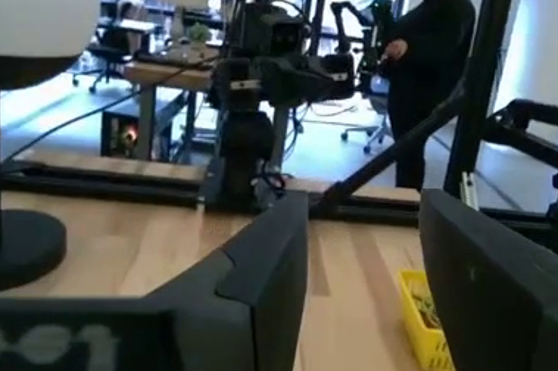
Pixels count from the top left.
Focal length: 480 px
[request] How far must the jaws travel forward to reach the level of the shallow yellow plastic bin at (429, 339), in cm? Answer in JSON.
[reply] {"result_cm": 26.5}
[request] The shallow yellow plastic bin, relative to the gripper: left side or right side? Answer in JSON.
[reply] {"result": "right"}
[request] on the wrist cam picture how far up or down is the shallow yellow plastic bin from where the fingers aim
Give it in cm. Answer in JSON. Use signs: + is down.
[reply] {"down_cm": 29.1}
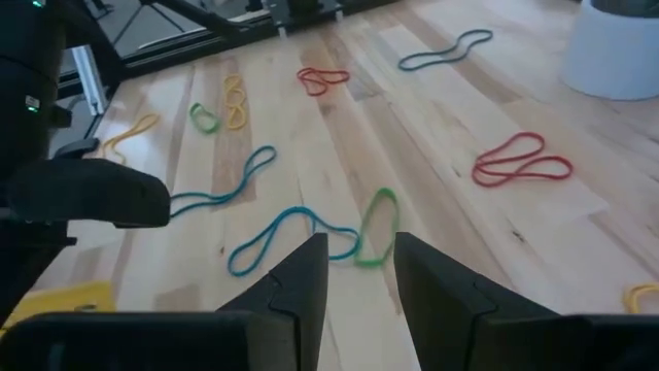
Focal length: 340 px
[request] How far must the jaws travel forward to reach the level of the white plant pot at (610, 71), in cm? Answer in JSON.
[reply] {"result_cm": 23.5}
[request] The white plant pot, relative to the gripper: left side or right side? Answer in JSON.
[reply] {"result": "right"}
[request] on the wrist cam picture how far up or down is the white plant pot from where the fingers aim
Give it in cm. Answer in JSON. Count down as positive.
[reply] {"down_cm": -4.8}
